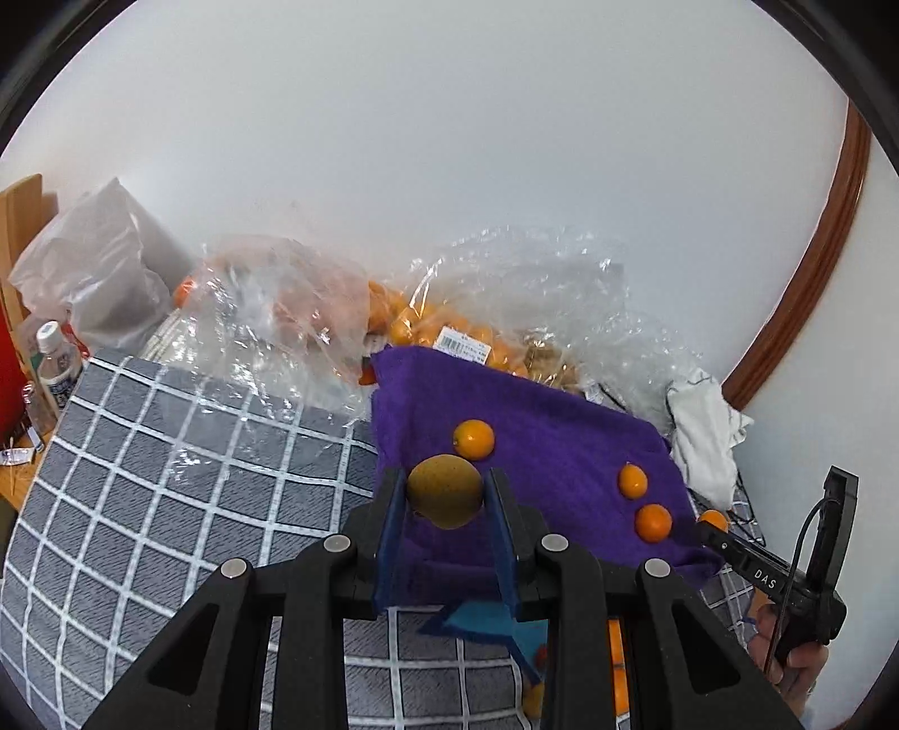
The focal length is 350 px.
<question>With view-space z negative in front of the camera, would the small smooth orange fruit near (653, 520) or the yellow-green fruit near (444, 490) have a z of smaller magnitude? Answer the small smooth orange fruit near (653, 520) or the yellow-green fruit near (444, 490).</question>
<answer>the yellow-green fruit</answer>
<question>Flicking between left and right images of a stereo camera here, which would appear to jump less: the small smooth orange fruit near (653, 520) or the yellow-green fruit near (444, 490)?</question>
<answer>the small smooth orange fruit</answer>
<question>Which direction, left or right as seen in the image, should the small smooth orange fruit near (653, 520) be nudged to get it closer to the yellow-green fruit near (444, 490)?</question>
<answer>left</answer>
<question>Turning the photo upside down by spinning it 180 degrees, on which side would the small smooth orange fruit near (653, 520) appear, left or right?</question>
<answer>left</answer>
